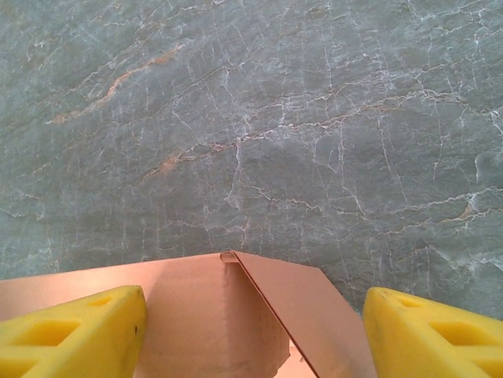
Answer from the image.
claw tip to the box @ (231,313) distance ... 0.011 metres
